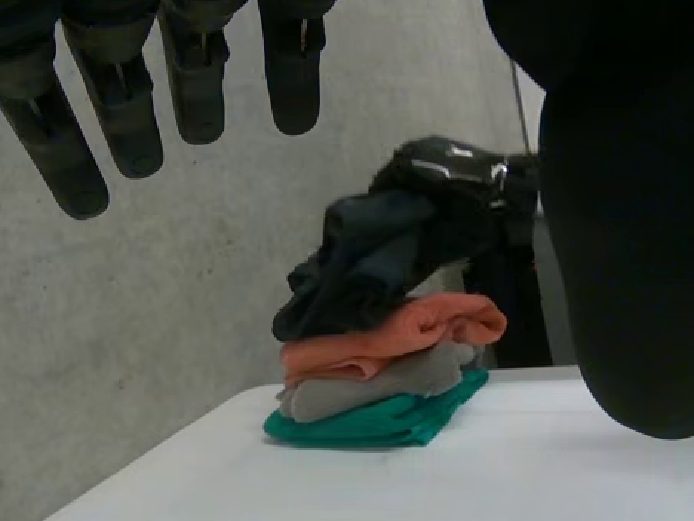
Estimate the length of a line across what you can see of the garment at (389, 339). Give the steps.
Real size: about 24.9 cm
Endpoints: (287, 369), (496, 308)
Size in pixels = sqrt((496 - 287)^2 + (369 - 308)^2) = 218 px
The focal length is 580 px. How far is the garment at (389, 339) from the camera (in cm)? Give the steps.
Distance = focal length * real size / size in pixels = 580 * 24.9 / 218 = 66.2 cm
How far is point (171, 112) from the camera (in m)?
0.913
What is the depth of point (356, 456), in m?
0.620
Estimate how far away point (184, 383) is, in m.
0.898
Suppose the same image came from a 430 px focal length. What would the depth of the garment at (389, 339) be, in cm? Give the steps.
Distance = focal length * real size / size in pixels = 430 * 24.9 / 218 = 49.1 cm
